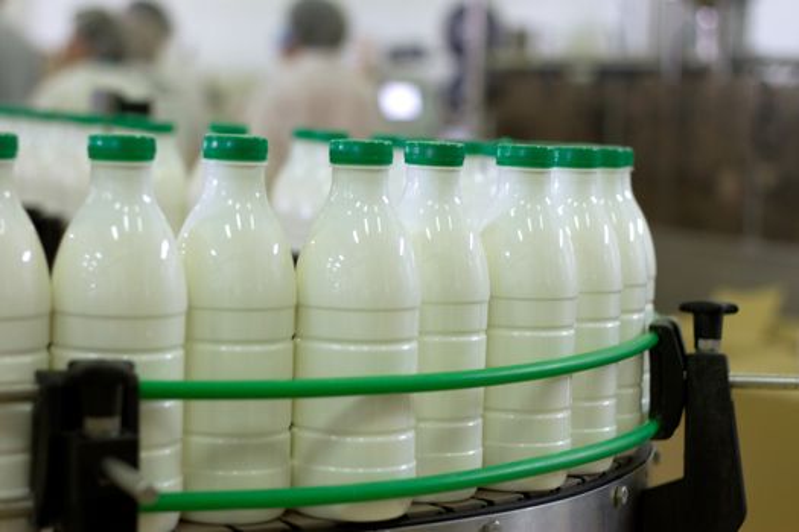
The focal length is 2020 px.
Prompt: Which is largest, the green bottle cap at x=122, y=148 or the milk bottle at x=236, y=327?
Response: milk bottle

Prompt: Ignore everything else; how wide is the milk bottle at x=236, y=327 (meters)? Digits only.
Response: 0.07

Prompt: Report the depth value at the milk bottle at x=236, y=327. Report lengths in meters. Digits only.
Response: 1.32

